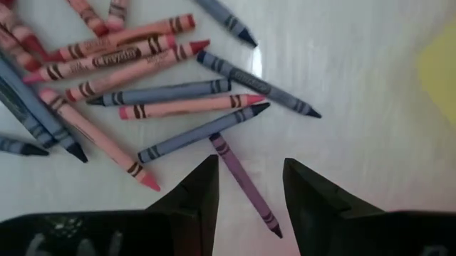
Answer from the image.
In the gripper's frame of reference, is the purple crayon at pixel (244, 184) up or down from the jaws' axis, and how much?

down 24 millimeters

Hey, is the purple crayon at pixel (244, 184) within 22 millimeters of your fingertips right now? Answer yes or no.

no

